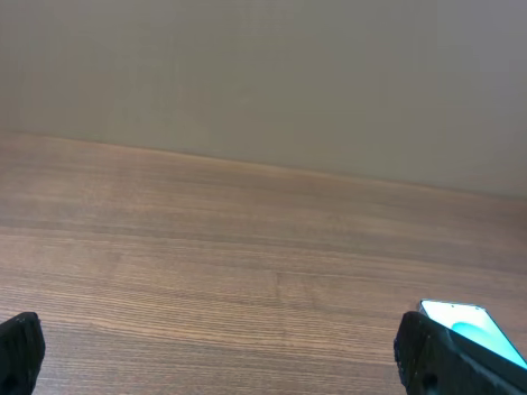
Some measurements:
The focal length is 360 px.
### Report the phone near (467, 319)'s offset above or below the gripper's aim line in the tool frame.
18.5 centimeters down.

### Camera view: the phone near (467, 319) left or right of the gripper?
Right.

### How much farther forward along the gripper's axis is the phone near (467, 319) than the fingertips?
19.6 centimeters.

